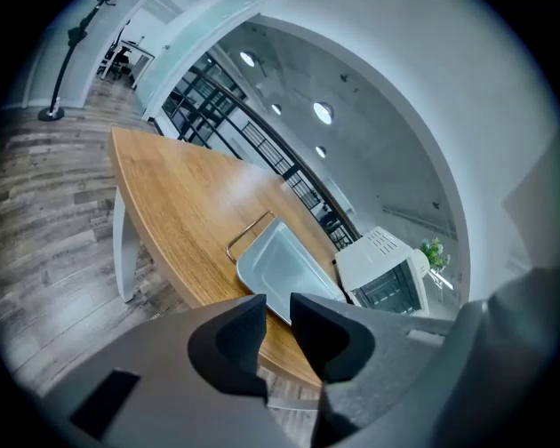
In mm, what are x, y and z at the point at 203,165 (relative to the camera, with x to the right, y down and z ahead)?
(-140, -107, 216)

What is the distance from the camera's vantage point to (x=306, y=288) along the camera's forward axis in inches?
9.66

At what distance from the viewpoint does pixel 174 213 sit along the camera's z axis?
0.393 feet

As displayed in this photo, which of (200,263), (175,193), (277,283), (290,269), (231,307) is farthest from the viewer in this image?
(290,269)

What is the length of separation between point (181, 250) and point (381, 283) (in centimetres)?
87.6

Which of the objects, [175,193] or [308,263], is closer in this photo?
[175,193]

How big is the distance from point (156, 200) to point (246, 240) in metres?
0.126

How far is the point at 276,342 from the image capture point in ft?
0.409

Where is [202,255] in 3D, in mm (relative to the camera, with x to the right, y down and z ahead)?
(-77, 31, 121)

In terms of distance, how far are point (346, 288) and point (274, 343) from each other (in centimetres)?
35.5

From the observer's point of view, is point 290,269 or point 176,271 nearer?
point 176,271

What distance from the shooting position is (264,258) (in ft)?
0.663

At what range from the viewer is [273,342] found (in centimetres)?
12.2

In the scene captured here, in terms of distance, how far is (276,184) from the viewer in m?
0.631

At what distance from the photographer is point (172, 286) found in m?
0.091

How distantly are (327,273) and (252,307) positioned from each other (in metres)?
0.412

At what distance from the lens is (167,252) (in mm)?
93

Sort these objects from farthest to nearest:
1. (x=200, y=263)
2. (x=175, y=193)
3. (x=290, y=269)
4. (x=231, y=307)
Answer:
(x=290, y=269) > (x=175, y=193) > (x=200, y=263) > (x=231, y=307)

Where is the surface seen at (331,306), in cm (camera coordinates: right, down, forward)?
(3.2, 5.1, 7.3)

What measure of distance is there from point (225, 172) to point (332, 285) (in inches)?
15.26

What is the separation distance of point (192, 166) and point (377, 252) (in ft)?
1.882

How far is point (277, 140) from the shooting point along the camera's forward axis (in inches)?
43.17
